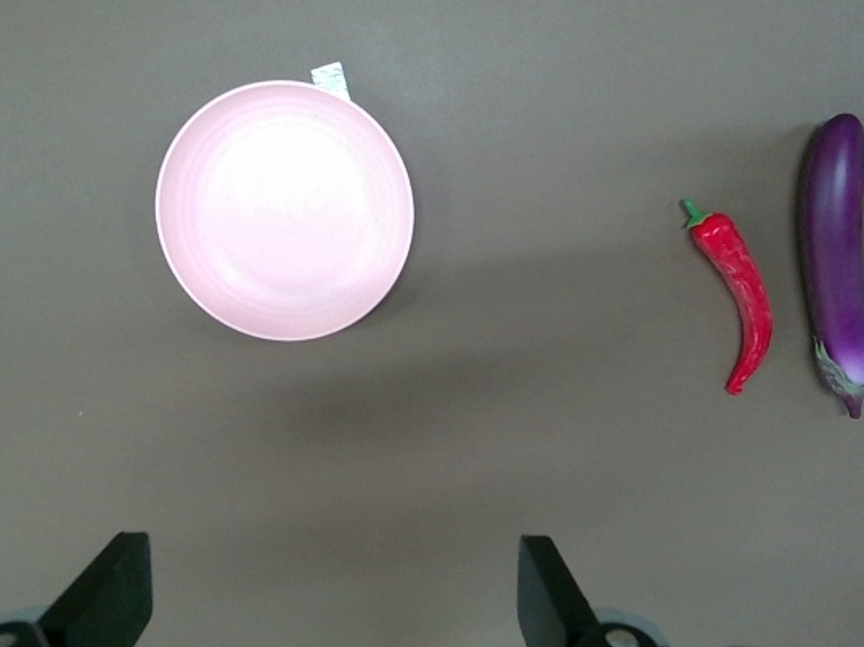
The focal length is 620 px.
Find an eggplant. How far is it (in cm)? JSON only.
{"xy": [837, 259], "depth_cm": 48.2}
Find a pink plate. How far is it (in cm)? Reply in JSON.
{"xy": [285, 211], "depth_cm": 49.4}
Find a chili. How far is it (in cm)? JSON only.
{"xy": [737, 294], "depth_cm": 50.7}
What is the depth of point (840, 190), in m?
0.47
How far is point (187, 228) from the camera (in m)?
0.48
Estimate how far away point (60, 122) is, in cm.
48.2
